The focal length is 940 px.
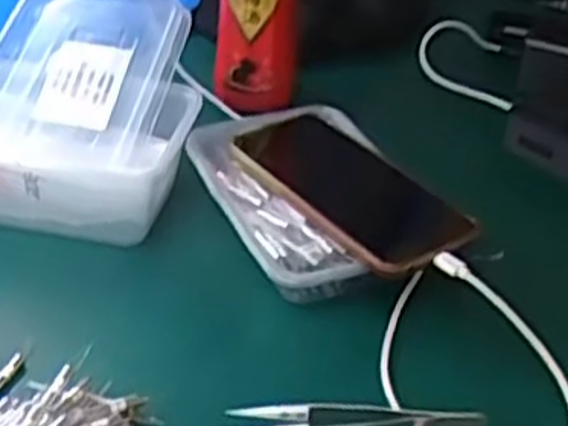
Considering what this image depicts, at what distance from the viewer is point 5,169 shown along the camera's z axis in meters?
0.561

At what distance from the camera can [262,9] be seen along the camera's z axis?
688 mm

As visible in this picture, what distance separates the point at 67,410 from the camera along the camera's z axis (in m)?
0.455

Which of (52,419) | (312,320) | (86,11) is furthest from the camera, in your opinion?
(86,11)

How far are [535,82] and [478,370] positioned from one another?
36.2 centimetres

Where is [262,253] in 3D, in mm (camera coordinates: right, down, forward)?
(-13, 23, 549)

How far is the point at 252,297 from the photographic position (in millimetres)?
556

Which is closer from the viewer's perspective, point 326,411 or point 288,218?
point 326,411

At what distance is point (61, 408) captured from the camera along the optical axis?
1.493 feet

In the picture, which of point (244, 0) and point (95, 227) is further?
point (244, 0)

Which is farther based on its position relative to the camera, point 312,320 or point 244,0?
point 244,0

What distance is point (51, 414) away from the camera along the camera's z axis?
1.476 ft

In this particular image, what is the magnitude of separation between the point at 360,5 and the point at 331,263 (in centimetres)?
39.1

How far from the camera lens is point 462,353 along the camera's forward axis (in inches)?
19.76

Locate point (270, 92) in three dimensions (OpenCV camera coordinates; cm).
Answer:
(-1.1, -9.4, 72.5)

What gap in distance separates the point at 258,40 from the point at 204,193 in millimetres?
164

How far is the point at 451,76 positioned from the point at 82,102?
0.310m

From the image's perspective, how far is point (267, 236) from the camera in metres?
0.564

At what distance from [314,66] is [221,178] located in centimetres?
19.9

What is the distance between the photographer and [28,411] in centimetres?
44.7

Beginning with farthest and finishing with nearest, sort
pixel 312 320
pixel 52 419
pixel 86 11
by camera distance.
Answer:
1. pixel 86 11
2. pixel 312 320
3. pixel 52 419

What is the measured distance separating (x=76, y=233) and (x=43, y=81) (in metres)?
0.119

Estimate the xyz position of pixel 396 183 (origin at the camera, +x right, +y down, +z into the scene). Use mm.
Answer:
(71, -19, 592)
